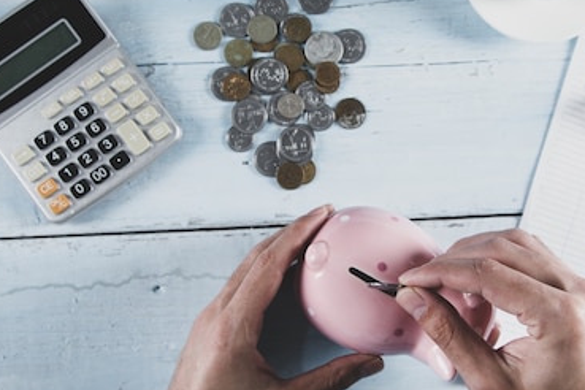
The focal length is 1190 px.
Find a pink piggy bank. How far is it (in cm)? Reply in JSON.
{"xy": [368, 303], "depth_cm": 75.0}
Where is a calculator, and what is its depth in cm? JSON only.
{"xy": [61, 100], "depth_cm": 86.8}
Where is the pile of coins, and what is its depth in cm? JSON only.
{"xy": [281, 75], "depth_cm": 89.2}
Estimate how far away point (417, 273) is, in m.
0.734
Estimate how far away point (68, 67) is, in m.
0.871
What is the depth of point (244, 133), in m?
0.888
